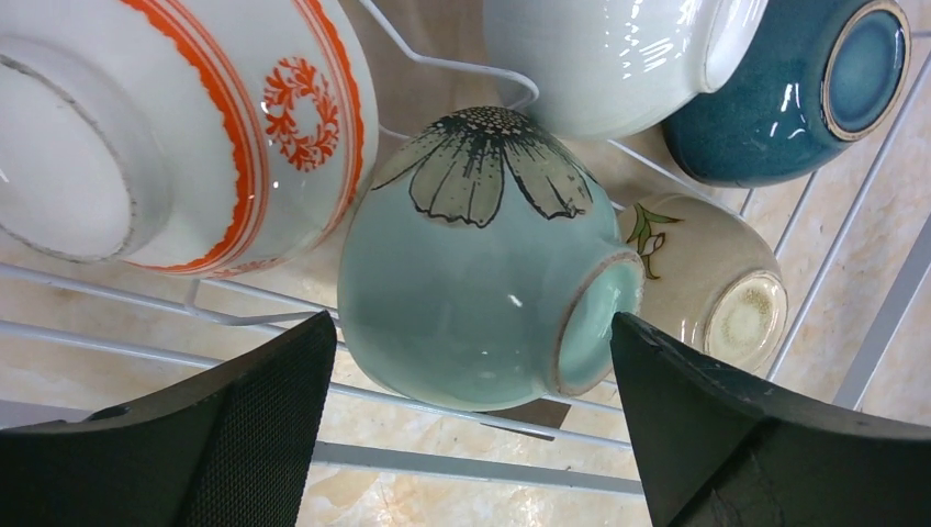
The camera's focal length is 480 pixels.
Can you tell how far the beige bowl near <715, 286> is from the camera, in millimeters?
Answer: 223
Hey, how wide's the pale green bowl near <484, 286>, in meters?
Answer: 0.085
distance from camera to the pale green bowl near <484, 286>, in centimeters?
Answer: 12.8
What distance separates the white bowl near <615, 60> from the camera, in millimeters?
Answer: 151
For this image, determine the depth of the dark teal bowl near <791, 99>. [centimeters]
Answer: 21.2
